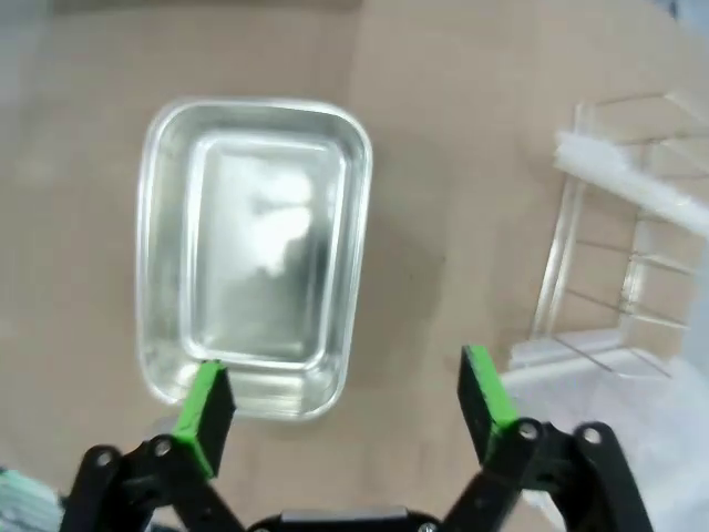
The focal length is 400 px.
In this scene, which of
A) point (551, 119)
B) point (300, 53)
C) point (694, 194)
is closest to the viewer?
point (300, 53)

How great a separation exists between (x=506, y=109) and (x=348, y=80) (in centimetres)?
12.0

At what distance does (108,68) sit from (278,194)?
173 millimetres

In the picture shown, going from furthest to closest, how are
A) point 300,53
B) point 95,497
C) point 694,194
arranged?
point 694,194 > point 300,53 > point 95,497

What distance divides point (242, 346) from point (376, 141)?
175 millimetres

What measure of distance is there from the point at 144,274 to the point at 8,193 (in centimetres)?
15.7

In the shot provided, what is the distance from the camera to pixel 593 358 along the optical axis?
29.1cm

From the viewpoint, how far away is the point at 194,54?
0.807ft

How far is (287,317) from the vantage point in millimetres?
285

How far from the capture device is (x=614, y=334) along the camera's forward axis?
0.313 m

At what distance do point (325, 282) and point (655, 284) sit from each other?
30.8cm

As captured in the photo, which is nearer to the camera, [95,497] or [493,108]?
[95,497]

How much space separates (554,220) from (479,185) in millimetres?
71

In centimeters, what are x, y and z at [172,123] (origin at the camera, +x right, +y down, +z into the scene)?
(-12.8, -10.5, 25.1)

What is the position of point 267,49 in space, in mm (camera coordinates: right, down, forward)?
(-61, -158, 251)

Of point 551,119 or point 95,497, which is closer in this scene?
point 95,497

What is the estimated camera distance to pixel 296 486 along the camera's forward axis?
314mm

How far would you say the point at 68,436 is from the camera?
0.944 ft

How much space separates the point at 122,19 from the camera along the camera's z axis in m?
0.233

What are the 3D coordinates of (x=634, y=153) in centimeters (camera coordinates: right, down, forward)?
(24.7, -10.6, 28.6)

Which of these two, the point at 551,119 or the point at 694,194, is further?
the point at 694,194

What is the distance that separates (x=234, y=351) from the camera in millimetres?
287

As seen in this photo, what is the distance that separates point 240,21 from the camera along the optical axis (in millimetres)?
245
